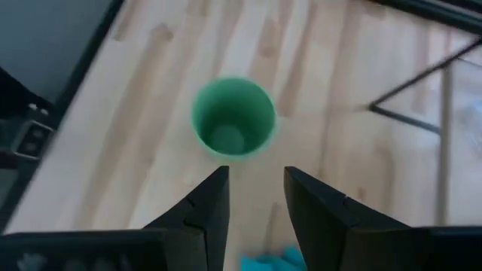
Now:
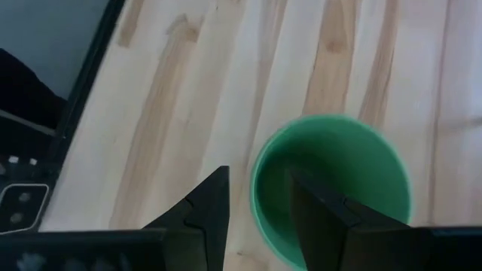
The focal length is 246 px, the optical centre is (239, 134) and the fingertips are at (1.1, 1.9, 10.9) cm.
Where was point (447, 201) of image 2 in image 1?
[333, 158]
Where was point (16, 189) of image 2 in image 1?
[34, 126]
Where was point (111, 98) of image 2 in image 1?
[104, 76]
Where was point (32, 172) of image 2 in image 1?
[43, 118]
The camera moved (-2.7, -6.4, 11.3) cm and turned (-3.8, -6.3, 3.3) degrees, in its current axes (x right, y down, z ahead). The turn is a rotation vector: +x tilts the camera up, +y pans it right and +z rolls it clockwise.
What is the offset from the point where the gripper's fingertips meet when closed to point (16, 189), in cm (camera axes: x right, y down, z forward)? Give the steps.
Same point in image 1: (34, 126)
Lens distortion: small
With the camera's turn undone = (34, 126) rotated by (3.8, 6.3, -3.3) degrees = (75, 121)
Parallax in y = 121 − 189 = -68 px
Pixels from centre = 121 − 134 = -13 px
Depth = (focal length × move down − pixels from centre × move ahead) / parallax = (246 × (-6.4) − (-13) × 11.3) / (-68) = (-1574.4 − (-146.9)) / (-68) = -1427.5 / (-68) = 21.0 cm
Right of the camera ≈ -19.3 cm
Down from the camera ≈ 4.7 cm
From the fingertips = (right, down, depth) − fingertips = (-19.3, 4.7, 21.0) − (1.1, 1.9, 10.9) = (-20.4, 2.8, 10.1) cm
Between the fingers? no
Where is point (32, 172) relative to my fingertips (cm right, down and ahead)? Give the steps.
Same point in image 1: (43, 118)
Lens distortion: small
With the camera's turn undone = (43, 118) rotated by (3.8, 6.3, -3.3) degrees = (82, 113)
Parallax in y = 113 − 172 = -59 px
Pixels from centre = 113 − 134 = -21 px
Depth = (focal length × move down − pixels from centre × move ahead) / parallax = (246 × (-6.4) − (-21) × 11.3) / (-59) = (-1574.4 − (-237.3)) / (-59) = -1337.1 / (-59) = 22.7 cm
Right of the camera ≈ -19.5 cm
Down from the camera ≈ 3.5 cm
From the fingertips = (right, down, depth) − fingertips = (-19.5, 3.5, 22.7) − (1.1, 1.9, 10.9) = (-20.6, 1.6, 11.8) cm
Between the fingers? no
